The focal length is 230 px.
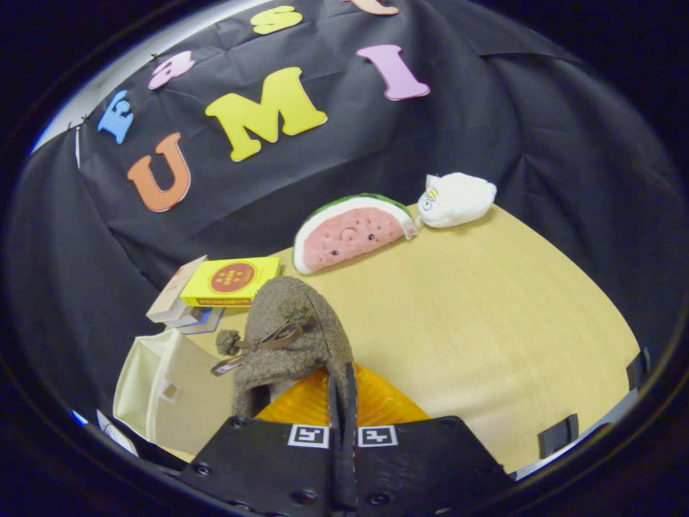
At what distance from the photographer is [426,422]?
0.202 ft

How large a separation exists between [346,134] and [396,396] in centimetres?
78.6

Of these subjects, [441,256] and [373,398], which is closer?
[373,398]

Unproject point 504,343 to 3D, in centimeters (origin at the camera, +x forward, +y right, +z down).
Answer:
(25.5, 23.3, 14.3)

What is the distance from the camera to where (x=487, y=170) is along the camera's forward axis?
0.733 metres

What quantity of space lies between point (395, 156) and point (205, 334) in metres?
0.874

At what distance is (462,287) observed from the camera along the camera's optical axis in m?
0.378

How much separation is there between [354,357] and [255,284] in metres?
0.331

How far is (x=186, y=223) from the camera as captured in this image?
771mm

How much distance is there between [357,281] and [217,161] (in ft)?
2.233

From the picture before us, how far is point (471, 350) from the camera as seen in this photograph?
275mm

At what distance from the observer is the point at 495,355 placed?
9.77 inches

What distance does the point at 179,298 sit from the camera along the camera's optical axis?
0.524m

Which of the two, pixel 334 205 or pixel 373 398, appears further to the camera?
pixel 334 205

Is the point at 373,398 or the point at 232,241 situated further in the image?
the point at 232,241

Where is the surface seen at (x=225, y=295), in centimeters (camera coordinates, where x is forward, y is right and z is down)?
(50.7, -29.2, 10.2)

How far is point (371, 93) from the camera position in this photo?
1.854 feet

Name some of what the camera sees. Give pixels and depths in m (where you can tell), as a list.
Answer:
- yellow box (230, 281): 0.552 m
- fuzzy brown shoe (291, 337)
- tabletop (503, 330): 0.273 m
- storage box (162, 388)
- watermelon toy (352, 233): 0.522 m
- white plush toy (456, 199): 0.468 m
